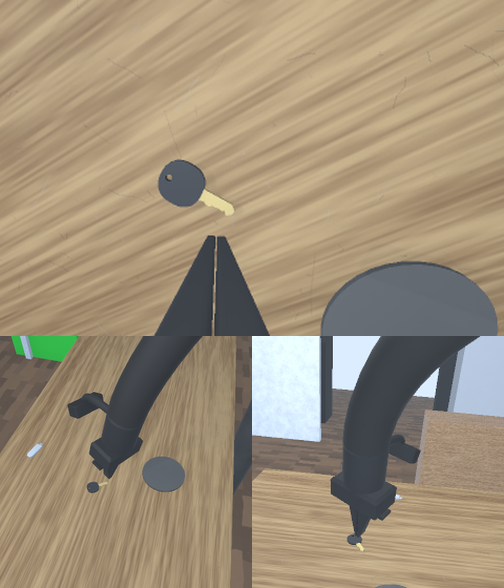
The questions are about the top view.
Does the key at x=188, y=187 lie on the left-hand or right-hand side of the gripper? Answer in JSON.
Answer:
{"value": "left"}
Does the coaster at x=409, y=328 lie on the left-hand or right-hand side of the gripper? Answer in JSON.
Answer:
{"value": "right"}
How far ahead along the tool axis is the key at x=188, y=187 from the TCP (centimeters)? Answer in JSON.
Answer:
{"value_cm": 4.1}
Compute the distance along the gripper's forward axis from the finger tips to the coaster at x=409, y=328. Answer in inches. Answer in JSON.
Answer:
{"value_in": 0.5}
